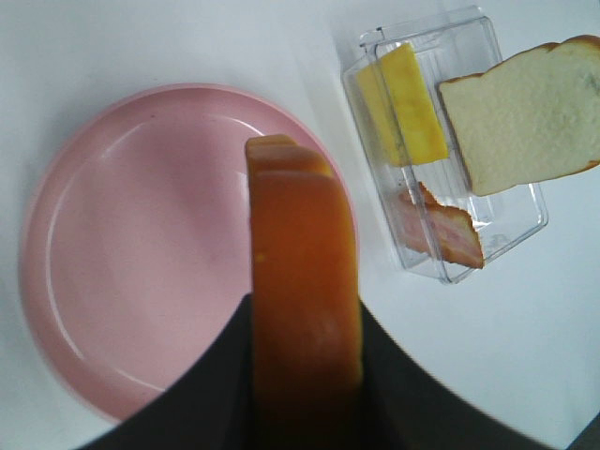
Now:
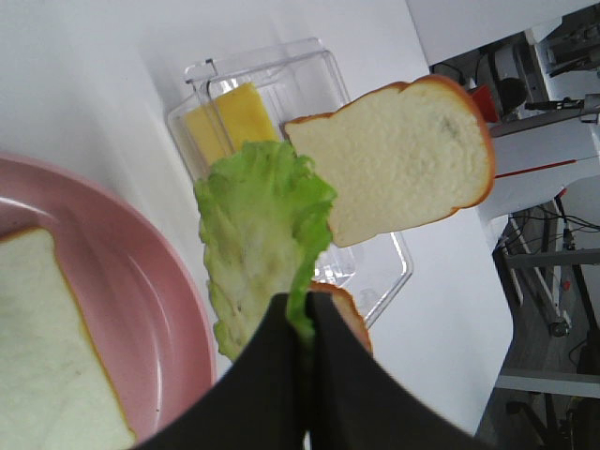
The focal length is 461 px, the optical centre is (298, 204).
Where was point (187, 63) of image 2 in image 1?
[362, 31]
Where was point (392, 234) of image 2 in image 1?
[530, 186]
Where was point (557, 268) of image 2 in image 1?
out of view
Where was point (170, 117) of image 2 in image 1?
[345, 75]
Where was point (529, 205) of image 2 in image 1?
out of view
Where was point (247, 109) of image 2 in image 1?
[403, 65]
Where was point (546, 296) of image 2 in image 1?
out of view
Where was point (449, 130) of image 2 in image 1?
[593, 87]
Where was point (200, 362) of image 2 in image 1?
hidden
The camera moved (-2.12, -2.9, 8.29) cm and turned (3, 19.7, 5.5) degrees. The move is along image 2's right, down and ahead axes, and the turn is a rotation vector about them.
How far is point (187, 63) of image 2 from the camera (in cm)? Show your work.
Same point in image 1: (362, 31)
Lens distortion: small
Corrected for the turn = (362, 31) rotated by (-3, -19.7, -5.5) degrees = (186, 58)
Disparity in y = 58 − 63 = -5 px, too small to triangulate
Estimated depth ≈ 30.6 cm
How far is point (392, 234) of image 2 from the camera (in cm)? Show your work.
Same point in image 1: (530, 186)
Lens distortion: small
Corrected for the turn = (530, 186) rotated by (-3, -19.7, -5.5) degrees = (353, 198)
Disparity in x = 353 − 392 = -39 px
Pixels from centre = 353 − 298 = 55 px
Depth = (focal length × move right − pixels from centre × move ahead) / disparity = (461 × (-2.12) − 55 × 8.29) / (-39) = (-977.32 − 455.95) / (-39) = -1433.27 / (-39) = 36.8 cm
